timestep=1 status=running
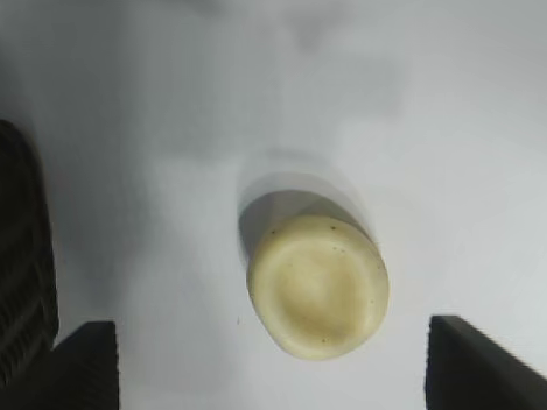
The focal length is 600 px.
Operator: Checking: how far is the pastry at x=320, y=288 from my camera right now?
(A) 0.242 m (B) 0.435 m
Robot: (A) 0.242 m
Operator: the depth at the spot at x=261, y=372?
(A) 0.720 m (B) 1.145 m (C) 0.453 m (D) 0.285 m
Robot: (D) 0.285 m
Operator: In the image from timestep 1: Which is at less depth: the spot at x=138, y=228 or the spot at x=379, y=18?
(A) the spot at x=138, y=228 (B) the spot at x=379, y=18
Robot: (B) the spot at x=379, y=18
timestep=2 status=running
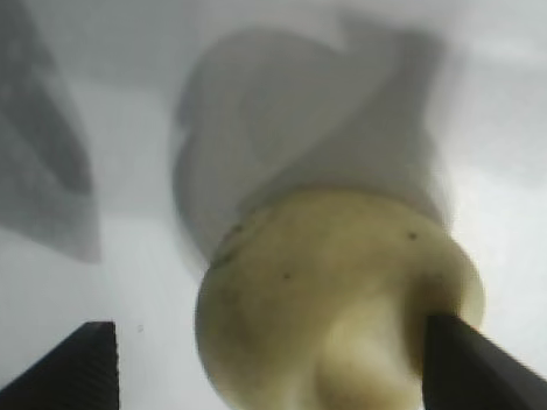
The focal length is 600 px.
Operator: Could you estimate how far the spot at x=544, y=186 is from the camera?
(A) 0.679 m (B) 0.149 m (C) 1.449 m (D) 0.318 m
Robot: (B) 0.149 m
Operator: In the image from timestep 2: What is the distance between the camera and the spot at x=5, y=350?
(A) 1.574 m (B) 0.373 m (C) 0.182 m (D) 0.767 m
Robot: (C) 0.182 m
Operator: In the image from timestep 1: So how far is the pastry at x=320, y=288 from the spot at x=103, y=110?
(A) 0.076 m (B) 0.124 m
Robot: (B) 0.124 m
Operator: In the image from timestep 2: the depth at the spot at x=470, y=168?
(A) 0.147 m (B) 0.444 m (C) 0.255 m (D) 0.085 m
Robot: (A) 0.147 m
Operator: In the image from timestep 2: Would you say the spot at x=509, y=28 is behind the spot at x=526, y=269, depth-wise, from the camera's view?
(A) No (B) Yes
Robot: (A) No
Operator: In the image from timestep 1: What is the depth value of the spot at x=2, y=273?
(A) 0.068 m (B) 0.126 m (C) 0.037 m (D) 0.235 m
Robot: (D) 0.235 m
